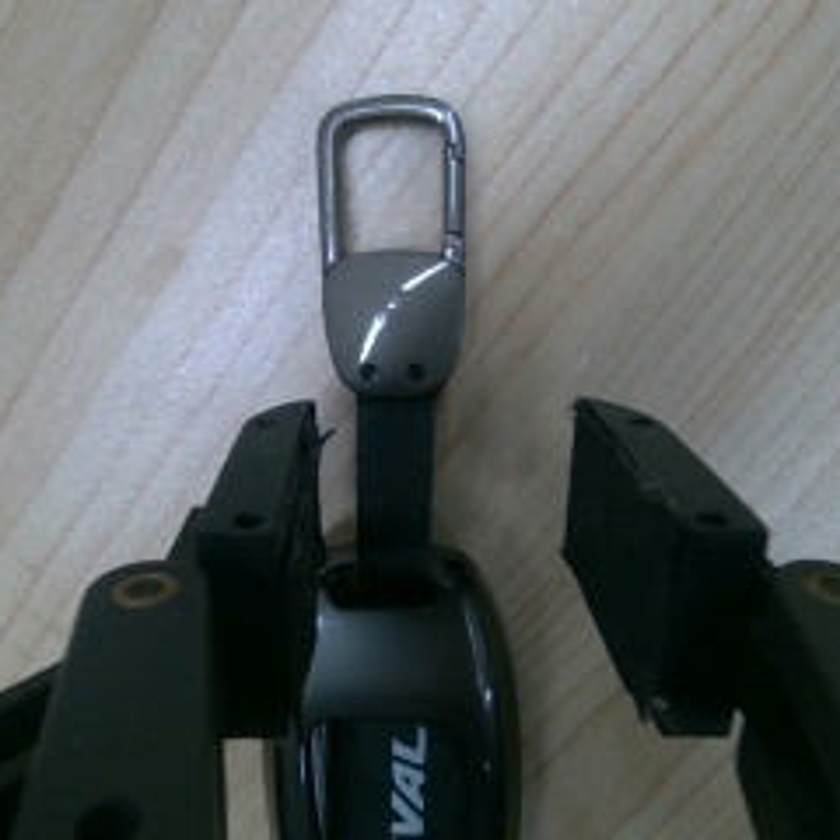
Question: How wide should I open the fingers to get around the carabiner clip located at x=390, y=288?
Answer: ~2.1 centimetres

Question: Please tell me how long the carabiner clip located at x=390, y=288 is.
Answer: ~4.4 centimetres

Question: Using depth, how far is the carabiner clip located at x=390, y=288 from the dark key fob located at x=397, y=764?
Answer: ~6.5 centimetres

